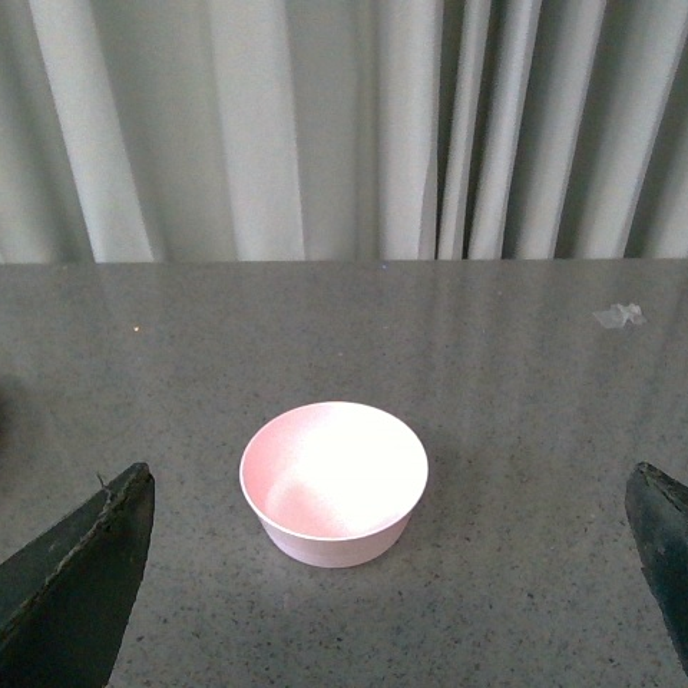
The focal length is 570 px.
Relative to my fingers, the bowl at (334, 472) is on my left.
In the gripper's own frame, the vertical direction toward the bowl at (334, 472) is down.
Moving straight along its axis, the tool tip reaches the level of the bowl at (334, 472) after 23 centimetres.
